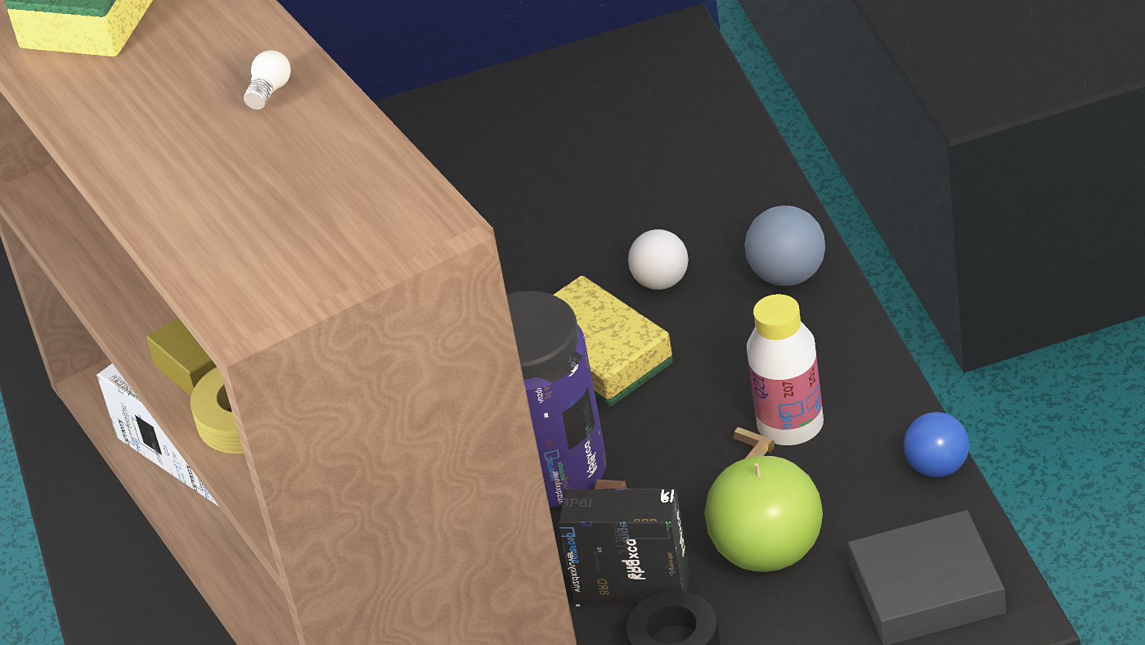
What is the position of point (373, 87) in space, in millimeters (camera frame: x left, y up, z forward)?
(155, 182, 2456)

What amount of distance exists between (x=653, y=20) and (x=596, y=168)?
0.590ft

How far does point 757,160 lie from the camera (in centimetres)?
234.9

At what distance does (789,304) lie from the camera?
2.08 m

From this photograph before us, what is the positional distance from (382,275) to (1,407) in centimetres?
169.8

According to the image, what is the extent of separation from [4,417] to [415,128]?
1054 mm

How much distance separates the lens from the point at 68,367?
2.25m

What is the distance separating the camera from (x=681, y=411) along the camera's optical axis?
2165mm

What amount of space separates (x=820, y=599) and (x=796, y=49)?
1.53 m

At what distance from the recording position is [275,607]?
6.762 feet

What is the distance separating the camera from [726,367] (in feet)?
7.18

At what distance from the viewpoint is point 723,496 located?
201.3 cm

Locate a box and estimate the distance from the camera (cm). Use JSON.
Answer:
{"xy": [622, 544], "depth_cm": 199.8}

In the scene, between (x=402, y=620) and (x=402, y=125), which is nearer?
(x=402, y=620)

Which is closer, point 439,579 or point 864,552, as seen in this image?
point 439,579

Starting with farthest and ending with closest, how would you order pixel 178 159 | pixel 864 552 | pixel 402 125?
pixel 402 125, pixel 864 552, pixel 178 159

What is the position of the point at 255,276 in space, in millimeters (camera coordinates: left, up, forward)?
(175, 26, 1747)

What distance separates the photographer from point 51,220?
2.10m
